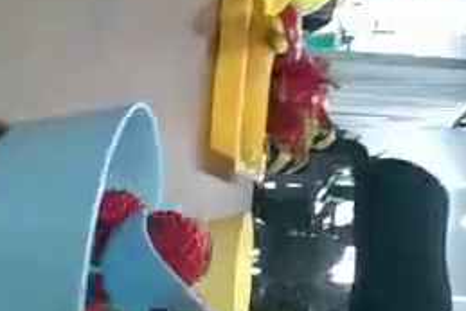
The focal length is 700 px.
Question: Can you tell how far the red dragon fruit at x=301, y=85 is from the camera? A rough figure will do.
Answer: I'd say 793 millimetres.

